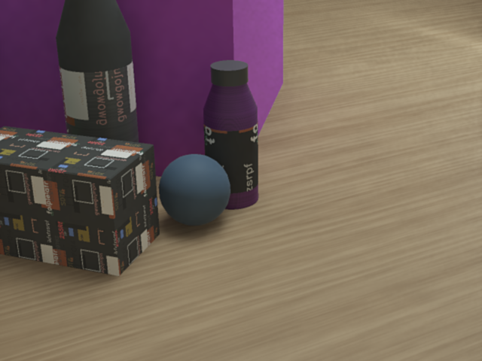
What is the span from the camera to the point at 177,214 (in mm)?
602

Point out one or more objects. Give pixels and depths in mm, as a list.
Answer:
- box (76, 199): 541 mm

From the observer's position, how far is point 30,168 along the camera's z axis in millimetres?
544

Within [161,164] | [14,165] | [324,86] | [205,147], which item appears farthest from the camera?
[324,86]

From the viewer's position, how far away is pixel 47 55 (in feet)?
2.253

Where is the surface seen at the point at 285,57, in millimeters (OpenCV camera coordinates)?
(62, -170, 1079)

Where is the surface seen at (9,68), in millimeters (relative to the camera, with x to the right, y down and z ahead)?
(-207, -100, 699)

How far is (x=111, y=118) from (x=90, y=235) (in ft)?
0.415

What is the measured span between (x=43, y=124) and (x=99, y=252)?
0.209 meters

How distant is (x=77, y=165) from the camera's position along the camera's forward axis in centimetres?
54.5

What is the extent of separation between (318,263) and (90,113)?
0.222m

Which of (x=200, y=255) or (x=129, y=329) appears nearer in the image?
(x=129, y=329)

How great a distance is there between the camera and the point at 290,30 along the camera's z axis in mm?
1223

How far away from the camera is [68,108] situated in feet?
2.108

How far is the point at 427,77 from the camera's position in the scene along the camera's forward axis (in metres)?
0.980

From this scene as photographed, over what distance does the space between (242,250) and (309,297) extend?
0.265 feet

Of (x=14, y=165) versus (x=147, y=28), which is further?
(x=147, y=28)

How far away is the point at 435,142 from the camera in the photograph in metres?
0.780
